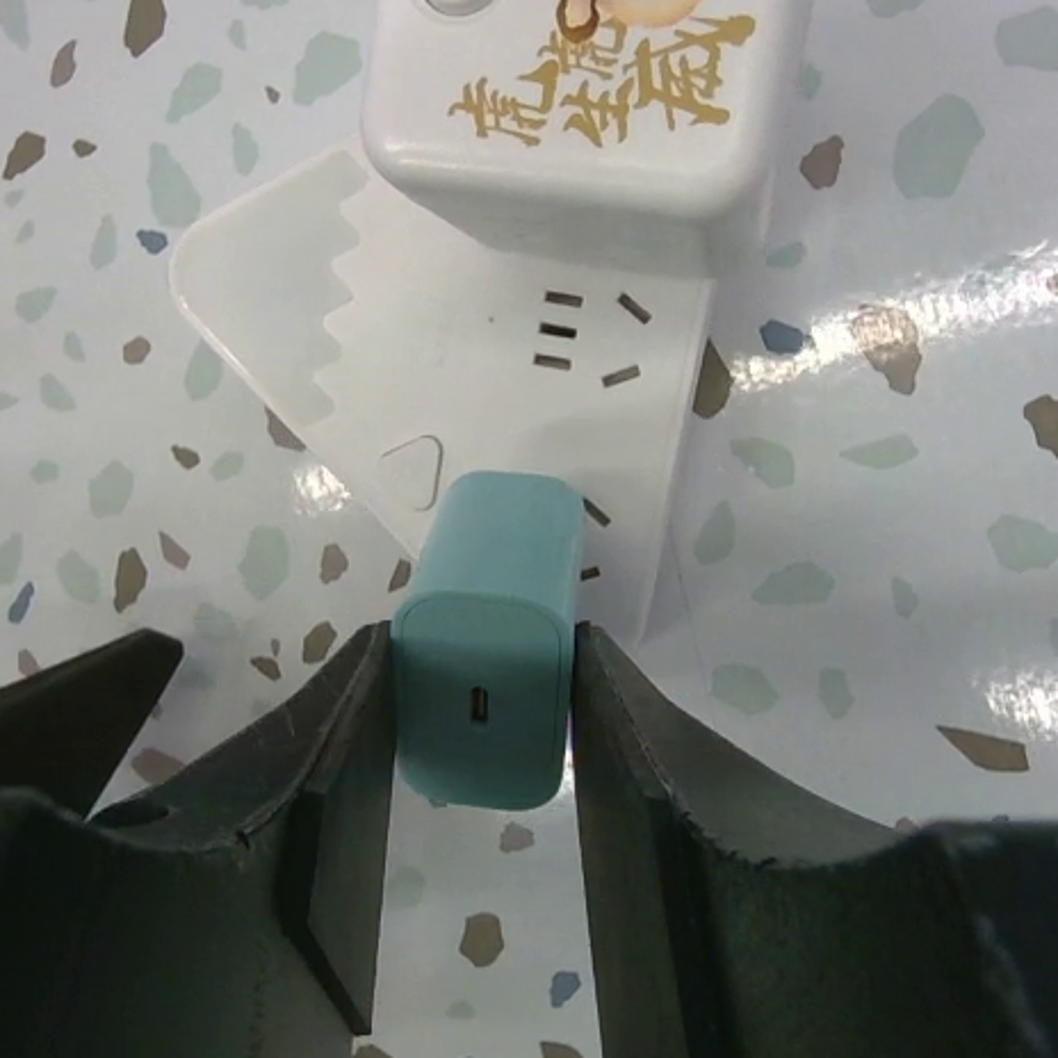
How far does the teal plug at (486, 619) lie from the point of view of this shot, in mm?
The depth of the teal plug at (486, 619) is 129 mm.
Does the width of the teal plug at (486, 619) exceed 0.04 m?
no
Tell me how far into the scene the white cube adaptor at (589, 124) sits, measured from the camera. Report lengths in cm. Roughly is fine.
Measured from the camera, the white cube adaptor at (589, 124) is 11 cm away.
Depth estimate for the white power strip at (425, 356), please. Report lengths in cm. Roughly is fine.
The white power strip at (425, 356) is at a depth of 19 cm.
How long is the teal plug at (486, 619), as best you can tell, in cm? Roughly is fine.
The longest visible dimension of the teal plug at (486, 619) is 6 cm.
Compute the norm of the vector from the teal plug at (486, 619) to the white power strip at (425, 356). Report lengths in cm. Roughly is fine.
A straight line from the teal plug at (486, 619) to the white power strip at (425, 356) would be 8 cm long.
